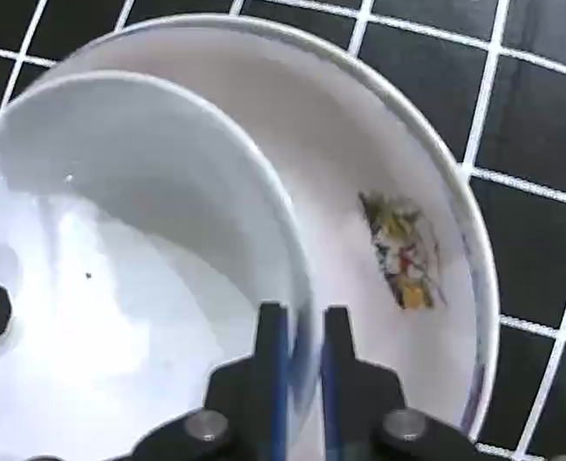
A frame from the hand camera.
From where the camera sits, does the plain white bowl at x=117, y=271 lie nearer than the surface at x=345, y=369?
Answer: No
How far is the painted motif at x=404, y=257 from where the picture was taken, in m?
Answer: 0.150 m
What's the spatial distance between the painted motif at x=404, y=257 and the plain white bowl at x=117, y=271, in m?
Answer: 0.090 m
What is the true 3D distance from the surface at x=345, y=369 to the surface at x=220, y=46, in m?
Answer: 0.104 m
Estimate the distance from the camera to the surface at x=14, y=114. In m, please.
Answer: 0.132 m
